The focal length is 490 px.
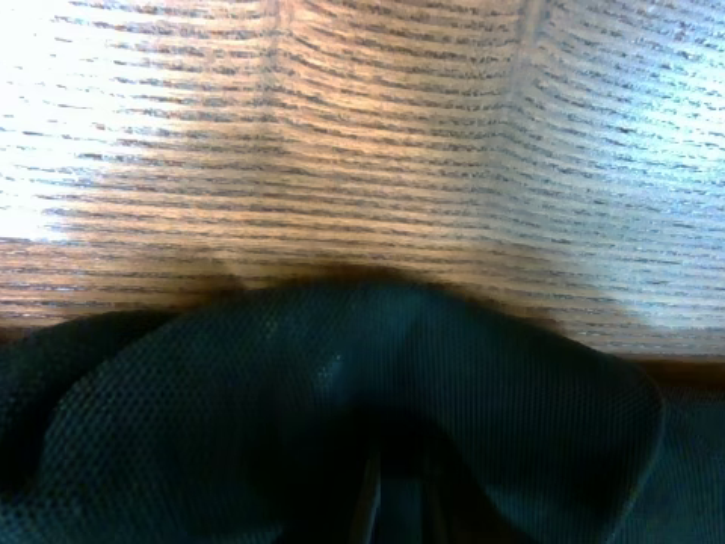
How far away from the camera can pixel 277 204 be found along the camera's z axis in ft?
0.27

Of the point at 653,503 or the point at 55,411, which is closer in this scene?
the point at 55,411

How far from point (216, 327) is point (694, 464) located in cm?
9.8

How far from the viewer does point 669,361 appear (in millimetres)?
112

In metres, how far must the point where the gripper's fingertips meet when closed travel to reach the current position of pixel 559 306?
0.04

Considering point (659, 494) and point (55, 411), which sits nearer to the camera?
point (55, 411)

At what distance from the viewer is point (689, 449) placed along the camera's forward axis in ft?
0.31

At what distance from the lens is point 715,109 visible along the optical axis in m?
0.08

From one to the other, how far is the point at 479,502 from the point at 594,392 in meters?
0.04

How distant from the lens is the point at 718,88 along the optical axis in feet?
0.26

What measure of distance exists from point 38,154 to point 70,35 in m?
0.02

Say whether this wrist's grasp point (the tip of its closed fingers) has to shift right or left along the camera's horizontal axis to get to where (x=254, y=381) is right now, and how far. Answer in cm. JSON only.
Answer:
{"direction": "left", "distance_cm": 2.5}

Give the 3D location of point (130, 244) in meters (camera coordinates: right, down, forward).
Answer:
(-0.038, -0.005, 0.084)

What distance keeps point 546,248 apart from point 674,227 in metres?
0.03

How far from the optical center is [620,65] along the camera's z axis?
0.08 meters

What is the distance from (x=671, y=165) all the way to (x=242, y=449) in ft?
0.30

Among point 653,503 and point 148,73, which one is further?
point 653,503

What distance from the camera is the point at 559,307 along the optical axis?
0.329 feet

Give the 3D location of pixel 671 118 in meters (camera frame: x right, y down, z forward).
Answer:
(0.055, -0.027, 0.082)

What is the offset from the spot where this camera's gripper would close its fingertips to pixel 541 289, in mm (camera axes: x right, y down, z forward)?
(29, -30, 3)

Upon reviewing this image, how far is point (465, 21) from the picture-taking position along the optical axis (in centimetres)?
7.2

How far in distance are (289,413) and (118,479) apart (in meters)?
0.03

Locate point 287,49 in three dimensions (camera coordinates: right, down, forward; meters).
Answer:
(-0.011, -0.032, 0.072)

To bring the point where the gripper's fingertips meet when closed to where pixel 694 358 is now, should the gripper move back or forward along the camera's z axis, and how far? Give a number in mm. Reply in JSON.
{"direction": "forward", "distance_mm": 18}

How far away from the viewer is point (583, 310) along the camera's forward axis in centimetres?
10.1
